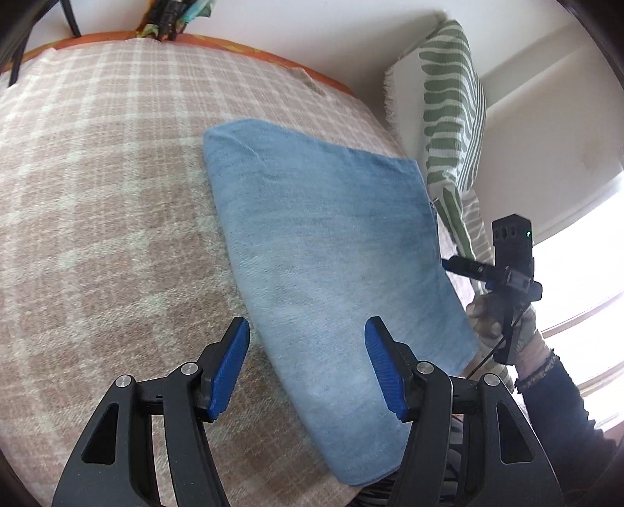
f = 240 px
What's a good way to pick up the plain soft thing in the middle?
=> Pinch the blue fabric firmly near an edge or corner and lift it slowly so it doesn't slip.
Using depth, how far is the green-striped white cloth located at (x=449, y=113) from the spot at (x=391, y=346)? (in m) Leave out the unit.
=> 0.589
Estimate the extra distance from the camera to the green-striped white cloth located at (x=449, y=113) compared with the spot at (x=201, y=404). (in m) Leave out the unit.
=> 0.369
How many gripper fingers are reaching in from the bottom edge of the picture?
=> Two fingers.
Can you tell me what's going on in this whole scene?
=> A plain blue fabric item, which looks like a cushion or its cover, lies on a checked beige surface, with green-and-white striped cushioning behind it. A black gripper with blue pads reaches in from the bottom, while a gloved hand on the right holds another black device near the blue fabric. Bright light comes in from the right side.
